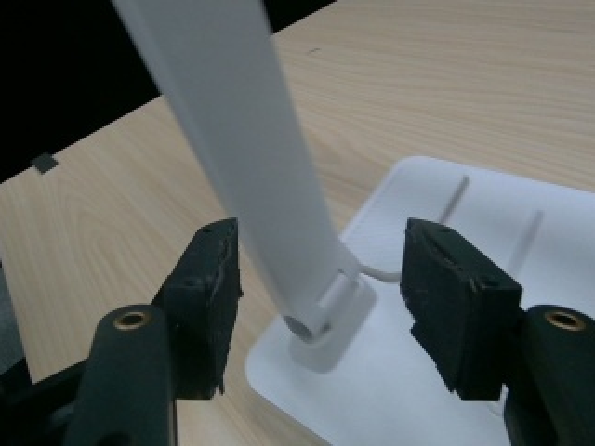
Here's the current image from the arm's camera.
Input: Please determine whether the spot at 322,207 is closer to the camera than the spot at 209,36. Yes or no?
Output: No.
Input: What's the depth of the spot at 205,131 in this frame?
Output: Roughly 10.6 cm.
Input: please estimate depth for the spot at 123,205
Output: 32.8 cm.
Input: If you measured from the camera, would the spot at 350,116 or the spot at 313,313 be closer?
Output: The spot at 313,313.
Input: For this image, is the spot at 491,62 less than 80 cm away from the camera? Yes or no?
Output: Yes.
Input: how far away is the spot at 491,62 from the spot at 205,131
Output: It comes to 33.5 cm.
